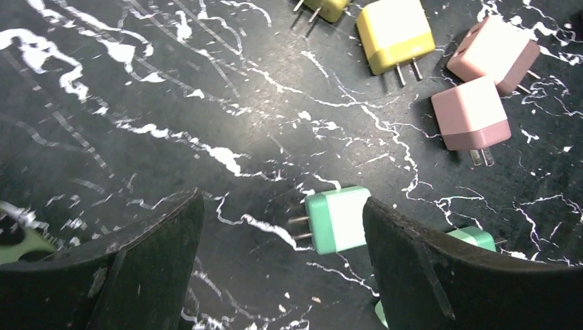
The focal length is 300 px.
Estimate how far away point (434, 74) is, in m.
0.233
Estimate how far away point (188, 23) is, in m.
0.220
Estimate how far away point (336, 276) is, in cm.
24.0
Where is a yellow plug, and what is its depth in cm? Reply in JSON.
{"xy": [393, 27], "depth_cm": 20.2}
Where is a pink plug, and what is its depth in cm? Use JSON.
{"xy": [470, 113], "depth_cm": 19.6}
